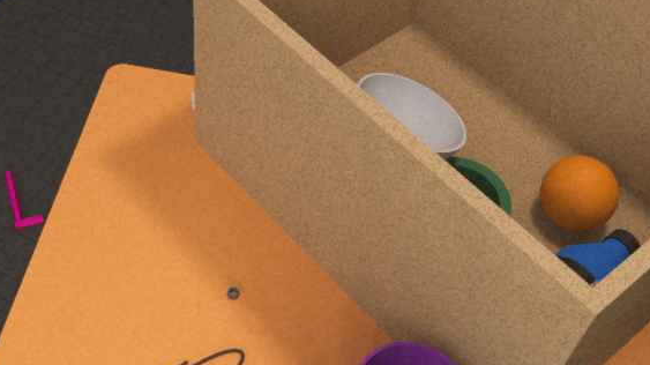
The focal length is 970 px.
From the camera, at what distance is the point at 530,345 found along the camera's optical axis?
2.177ft

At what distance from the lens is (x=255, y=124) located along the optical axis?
2.656ft

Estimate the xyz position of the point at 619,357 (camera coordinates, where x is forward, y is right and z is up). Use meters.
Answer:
(0.829, 0.247, -0.147)

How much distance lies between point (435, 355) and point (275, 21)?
275 mm

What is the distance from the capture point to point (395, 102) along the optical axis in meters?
0.937

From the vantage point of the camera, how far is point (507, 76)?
38.70 inches

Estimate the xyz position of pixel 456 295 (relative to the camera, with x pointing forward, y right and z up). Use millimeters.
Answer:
(703, 95, -81)

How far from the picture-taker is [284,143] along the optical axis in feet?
2.584

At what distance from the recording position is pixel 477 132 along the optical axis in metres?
0.963

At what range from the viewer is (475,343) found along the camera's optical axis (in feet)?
2.354

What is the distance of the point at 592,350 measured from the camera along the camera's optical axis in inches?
27.70

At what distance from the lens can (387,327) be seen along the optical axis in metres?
0.813

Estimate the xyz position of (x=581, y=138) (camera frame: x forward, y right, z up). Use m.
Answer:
(0.948, 0.246, 0.043)
